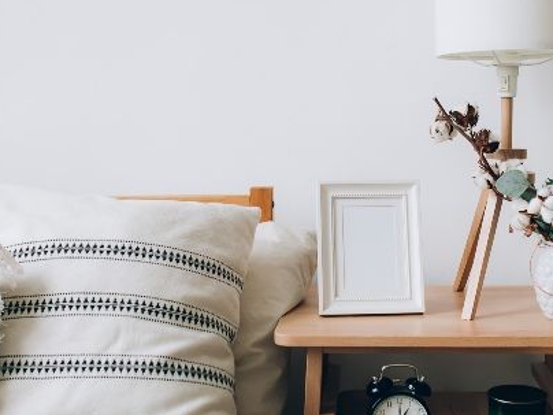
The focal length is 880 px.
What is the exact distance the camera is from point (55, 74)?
198cm

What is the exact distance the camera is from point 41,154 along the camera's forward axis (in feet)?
6.58

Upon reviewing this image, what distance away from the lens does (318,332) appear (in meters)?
1.47

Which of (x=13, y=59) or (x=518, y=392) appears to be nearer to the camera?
(x=518, y=392)

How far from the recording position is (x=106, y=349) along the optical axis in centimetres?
136

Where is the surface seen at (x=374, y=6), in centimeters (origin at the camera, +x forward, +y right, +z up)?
(188, 21, 43)

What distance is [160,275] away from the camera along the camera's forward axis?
1410mm

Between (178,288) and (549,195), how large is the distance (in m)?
0.64

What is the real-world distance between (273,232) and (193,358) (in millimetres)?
395

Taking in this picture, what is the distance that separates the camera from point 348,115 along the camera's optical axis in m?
1.91

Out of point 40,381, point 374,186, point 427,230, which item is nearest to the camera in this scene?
point 40,381

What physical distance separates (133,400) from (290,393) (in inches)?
27.0

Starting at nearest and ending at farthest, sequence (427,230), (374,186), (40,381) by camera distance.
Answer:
(40,381) → (374,186) → (427,230)

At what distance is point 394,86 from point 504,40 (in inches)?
15.9

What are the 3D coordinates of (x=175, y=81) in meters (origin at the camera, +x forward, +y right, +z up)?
(1.95, -0.22, 0.28)

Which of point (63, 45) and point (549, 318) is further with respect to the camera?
point (63, 45)

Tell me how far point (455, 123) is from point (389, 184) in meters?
0.17

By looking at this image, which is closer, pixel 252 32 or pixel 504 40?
pixel 504 40

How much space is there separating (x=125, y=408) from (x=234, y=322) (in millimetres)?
248

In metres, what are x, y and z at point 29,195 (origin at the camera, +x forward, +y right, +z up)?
(1.54, -0.42, 0.02)

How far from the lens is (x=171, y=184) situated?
1962 mm

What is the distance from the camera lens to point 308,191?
193cm

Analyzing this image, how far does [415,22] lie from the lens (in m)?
1.87
